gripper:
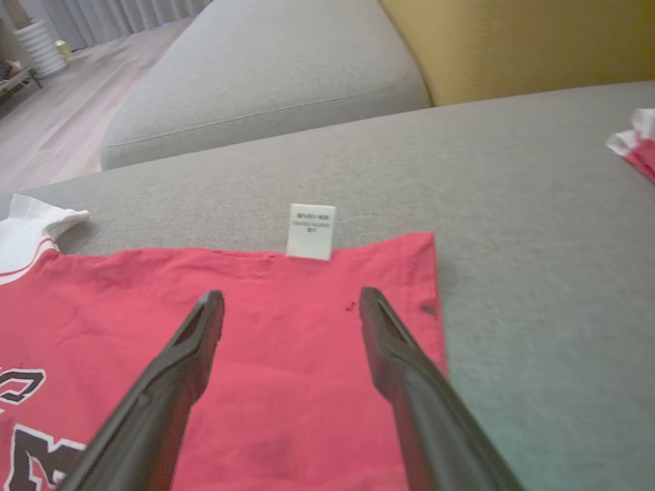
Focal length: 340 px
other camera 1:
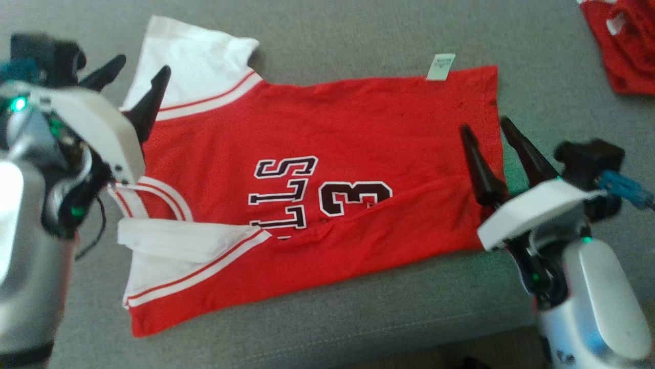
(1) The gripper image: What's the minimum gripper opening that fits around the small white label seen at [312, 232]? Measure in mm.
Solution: 29 millimetres.
